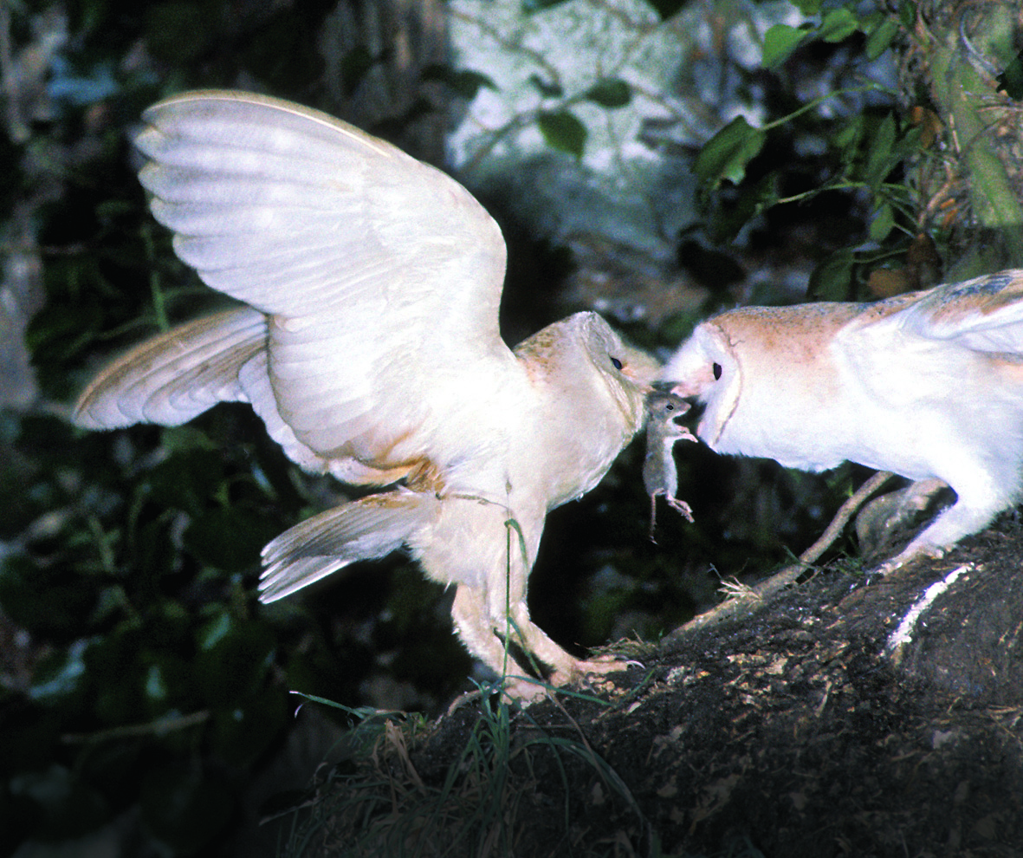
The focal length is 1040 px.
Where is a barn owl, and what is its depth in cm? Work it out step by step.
Pixel: (373, 357)
Opposite edges: (152, 107), (611, 665)
Span in pixels = sqrt((611 - 152)^2 + (665 - 107)^2) = 723 px
Physical span: about 49.4 cm
Distance = focal length * physical span / span in pixels = 1040 * 49.4 / 723 = 71.1 cm
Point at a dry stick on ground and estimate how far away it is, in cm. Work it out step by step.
Pixel: (786, 571)
Opposite edges: (664, 641), (891, 475)
Span in pixels = sqrt((891 - 664)^2 + (641 - 475)^2) = 281 px
Physical span: about 22.2 cm
Distance = focal length * physical span / span in pixels = 1040 * 22.2 / 281 = 82.2 cm
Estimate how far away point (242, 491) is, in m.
1.162
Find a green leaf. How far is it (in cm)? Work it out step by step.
Pixel: (881, 153)
Opposite edges: (872, 190), (890, 113)
Span in pixels = sqrt((890 - 872)^2 + (190 - 113)^2) = 79 px
Physical span: about 6.3 cm
Distance = focal length * physical span / span in pixels = 1040 * 6.3 / 79 = 82.9 cm
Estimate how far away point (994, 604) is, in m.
0.692
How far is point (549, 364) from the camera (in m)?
0.777
